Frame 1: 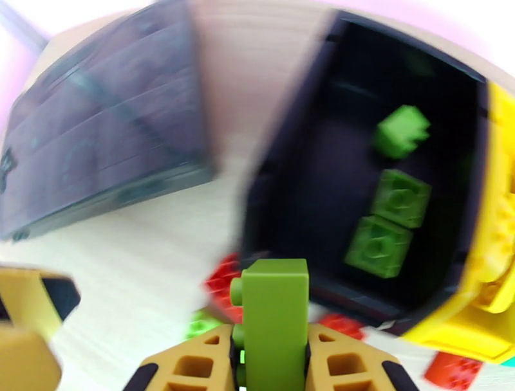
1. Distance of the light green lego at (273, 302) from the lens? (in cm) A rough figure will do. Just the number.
7
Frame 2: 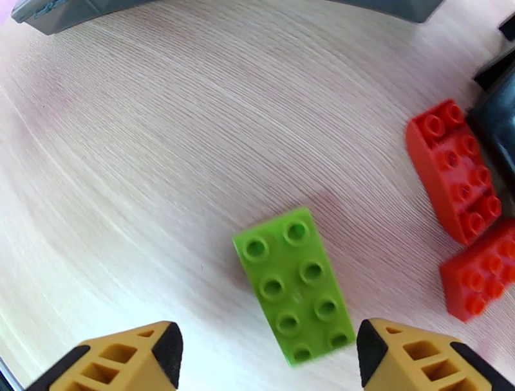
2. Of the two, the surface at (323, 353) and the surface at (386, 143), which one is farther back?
surface at (386, 143)
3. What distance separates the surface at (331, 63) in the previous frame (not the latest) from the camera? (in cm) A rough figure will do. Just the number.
16
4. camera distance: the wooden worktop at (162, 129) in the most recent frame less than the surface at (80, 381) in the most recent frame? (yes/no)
No.
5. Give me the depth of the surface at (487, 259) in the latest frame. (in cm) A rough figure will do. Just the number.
10
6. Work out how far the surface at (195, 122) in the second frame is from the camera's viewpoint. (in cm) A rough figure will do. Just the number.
12
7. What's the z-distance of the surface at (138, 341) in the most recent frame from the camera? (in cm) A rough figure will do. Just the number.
7
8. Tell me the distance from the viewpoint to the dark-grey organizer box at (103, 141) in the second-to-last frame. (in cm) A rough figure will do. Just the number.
17
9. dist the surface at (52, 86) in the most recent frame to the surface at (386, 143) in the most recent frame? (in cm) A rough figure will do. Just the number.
22
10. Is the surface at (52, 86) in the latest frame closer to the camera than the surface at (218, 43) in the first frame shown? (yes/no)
Yes.
